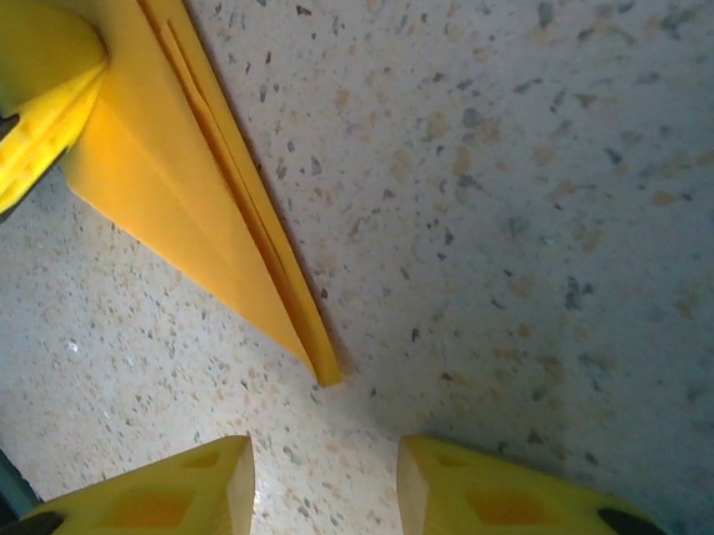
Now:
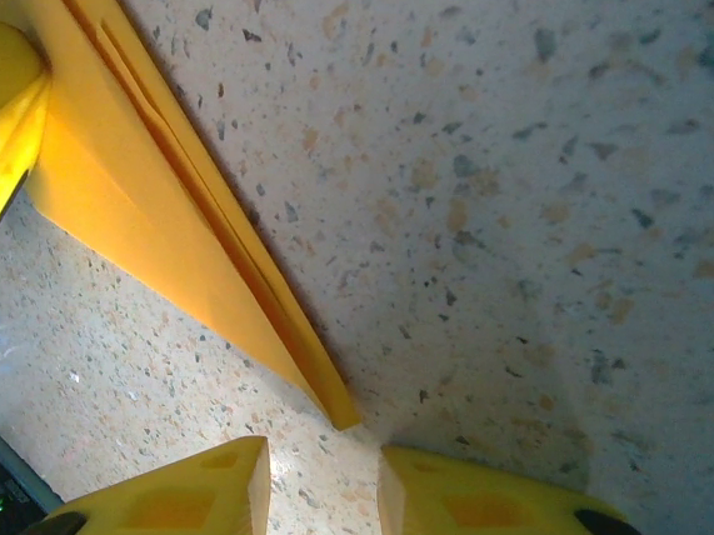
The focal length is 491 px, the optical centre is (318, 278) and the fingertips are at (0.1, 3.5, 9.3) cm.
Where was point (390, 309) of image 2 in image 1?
[395, 252]
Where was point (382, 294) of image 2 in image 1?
[388, 238]
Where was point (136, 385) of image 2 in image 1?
[137, 349]
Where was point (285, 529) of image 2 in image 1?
[264, 492]
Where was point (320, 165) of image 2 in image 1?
[348, 122]
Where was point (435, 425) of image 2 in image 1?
[424, 363]
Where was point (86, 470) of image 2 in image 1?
[65, 449]
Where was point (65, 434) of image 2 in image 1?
[50, 411]
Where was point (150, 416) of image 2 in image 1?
[145, 382]
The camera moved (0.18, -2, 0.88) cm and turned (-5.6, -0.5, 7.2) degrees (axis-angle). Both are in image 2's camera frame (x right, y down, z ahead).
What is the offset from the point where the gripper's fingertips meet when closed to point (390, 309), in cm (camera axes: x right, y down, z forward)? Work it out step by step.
Match in image 1: (395, 252)
Lens distortion: small
Without the rotation = (395, 252) rotated by (5.6, 0.5, -7.2) degrees = (393, 194)
Disparity in y = 194 - 309 = -115 px
Pixels from centre = 194 - 278 = -84 px
Depth = (focal length * move down - pixels from centre * move ahead) / disparity = (491 * (-2) - (-84) * 0.88) / (-115) = (-982 - (-73.92)) / (-115) = -908.08 / (-115) = 7.9 cm
Right of the camera = (x - centre x) * depth / focal length = (390 - 318) * 7.9 / 491 = 1.2 cm
Down from the camera = (y - centre y) * depth / focal length = (309 - 278) * 7.9 / 491 = 0.5 cm
From the fingertips = (right, down, depth) - fingertips = (1.2, 0.5, 7.9) - (0.1, 3.5, 9.3) = (1.1, -3.0, -1.4) cm
Between the fingers? no
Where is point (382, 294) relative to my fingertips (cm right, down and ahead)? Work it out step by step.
Match in image 1: (388, 238)
Lens distortion: small
Without the rotation = (388, 238) rotated by (5.6, 0.5, -7.2) degrees = (385, 180)
Disparity in y = 180 - 294 = -114 px
Pixels from centre = 180 - 278 = -98 px
Depth = (focal length * move down - pixels from centre * move ahead) / disparity = (491 * (-2) - (-98) * 0.88) / (-114) = (-982 - (-86.24)) / (-114) = -895.76 / (-114) = 7.9 cm
Right of the camera = (x - centre x) * depth / focal length = (382 - 318) * 7.9 / 491 = 1.0 cm
Down from the camera = (y - centre y) * depth / focal length = (294 - 278) * 7.9 / 491 = 0.3 cm
From the fingertips = (right, down, depth) - fingertips = (1.0, 0.3, 7.9) - (0.1, 3.5, 9.3) = (0.9, -3.2, -1.4) cm
Between the fingers? no
